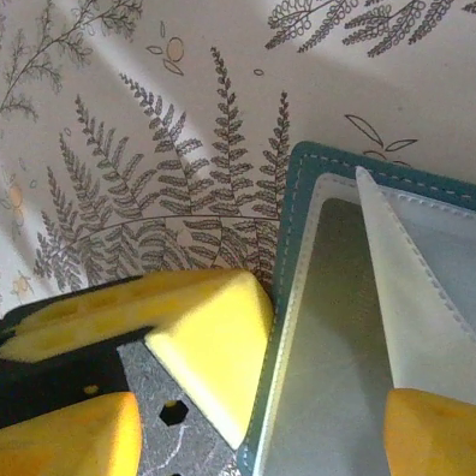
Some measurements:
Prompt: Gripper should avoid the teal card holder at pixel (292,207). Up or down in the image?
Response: down

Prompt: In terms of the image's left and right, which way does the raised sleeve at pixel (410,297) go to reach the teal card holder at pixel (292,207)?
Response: left

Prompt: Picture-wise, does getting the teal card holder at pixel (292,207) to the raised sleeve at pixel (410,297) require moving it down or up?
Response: down

